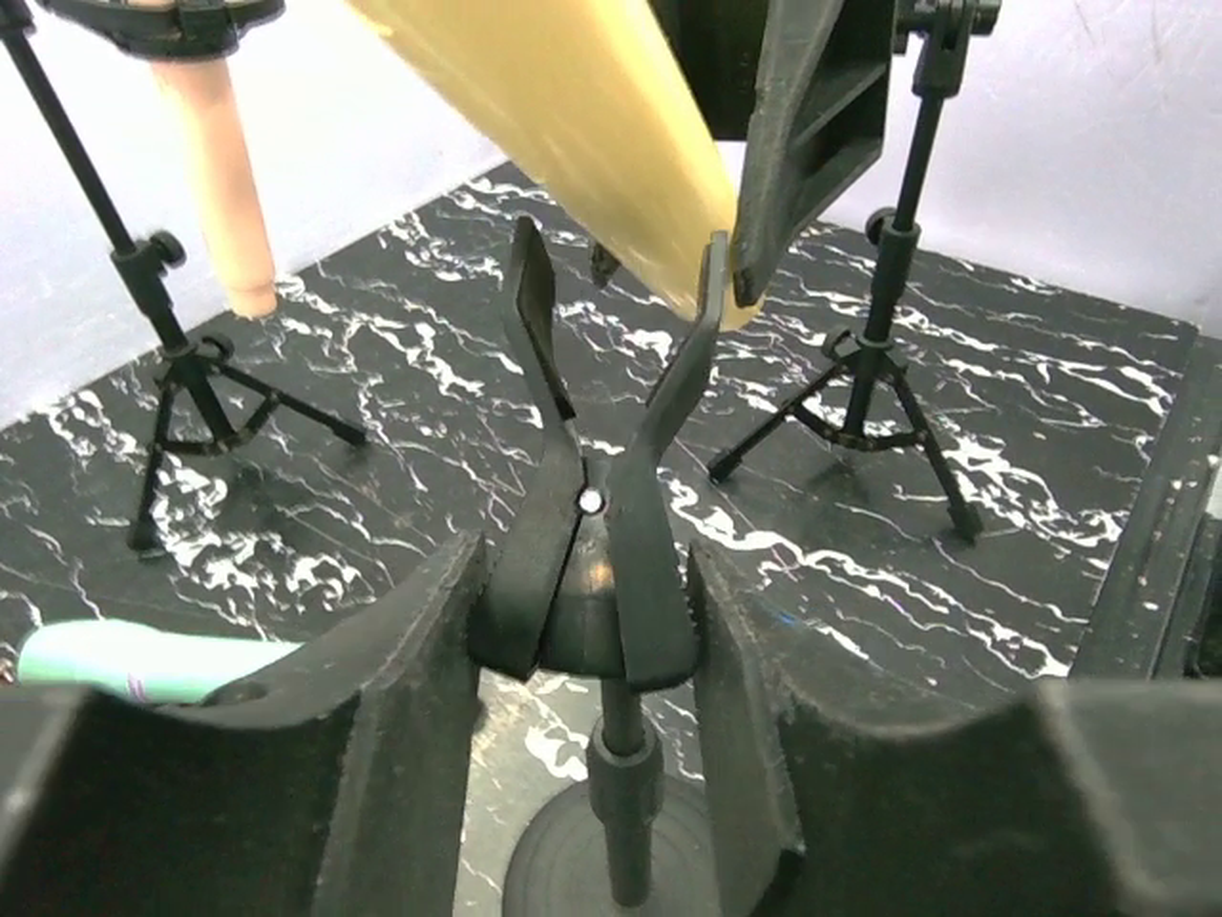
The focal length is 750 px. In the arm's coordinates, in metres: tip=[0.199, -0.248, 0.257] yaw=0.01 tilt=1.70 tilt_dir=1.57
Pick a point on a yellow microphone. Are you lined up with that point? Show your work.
Yellow microphone: pixel (575, 85)
Spot straight below the gripper: (587, 556)
Gap right in the image ≈ 0.001 m
Gap up in the image ≈ 0.021 m
Image right, in the arm's axes = (cos(yaw), sin(yaw)) = (cos(0.01), sin(0.01)) = (1.000, 0.010)
Image up, in the arm's axes = (-sin(yaw), cos(yaw)) = (-0.010, 1.000)
Move = gap right × image right + gap up × image up = 0.001 × (1.000, 0.010) + 0.021 × (-0.010, 1.000) = (0.001, 0.021) m
Goal = tip + move = (0.199, -0.248) + (0.001, 0.021) = (0.200, -0.227) m
Length of the move = √(0.001² + 0.021²) = 0.021 m
Lined up (within 0.02 m)? 0.021 ≥ 0.02, so no
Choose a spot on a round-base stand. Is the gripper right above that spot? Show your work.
Round-base stand: pixel (558, 877)
Spot straight below the gripper: (587, 556)
Gap right in the image ≈ -0.023 m
Gap up in the image ≈ 0.017 m (measured parallel to the ground, though from here the point appears below the landing spot)
Image right, in the arm's axes = (cos(yaw), sin(yaw)) = (cos(0.01), sin(0.01)) = (1.000, 0.010)
Image up, in the arm's axes = (-sin(yaw), cos(yaw)) = (-0.010, 1.000)
Move = gap right × image right + gap up × image up = -0.023 × (1.000, 0.010) + 0.017 × (-0.010, 1.000) = (-0.023, 0.017) m
Goal = tip + move = (0.199, -0.248) + (-0.023, 0.017) = (0.176, -0.231) m
Length of the move = √((-0.023)² + 0.017²) = 0.029 m
Lined up (within 0.02 m)? 0.029 ≥ 0.02, so no
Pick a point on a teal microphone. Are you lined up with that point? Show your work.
Teal microphone: pixel (142, 663)
Spot straight below the gripper: (587, 556)
Gap right in the image ≈ -0.237 m
Gap up in the image ≈ 0.110 m (measured parallel to the ground, though from here the point appears below the landing spot)
Image right, in the arm's axes = (cos(yaw), sin(yaw)) = (cos(0.01), sin(0.01)) = (1.000, 0.010)
Image up, in the arm's axes = (-sin(yaw), cos(yaw)) = (-0.010, 1.000)
Move = gap right × image right + gap up × image up = -0.237 × (1.000, 0.010) + 0.110 × (-0.010, 1.000) = (-0.238, 0.108) m
Goal = tip + move = (0.199, -0.248) + (-0.238, 0.108) = (-0.039, -0.140) m
Length of the move = √((-0.238)² + 0.108²) = 0.261 m
Lined up (within 0.02 m)? 0.261 ≥ 0.02, so no
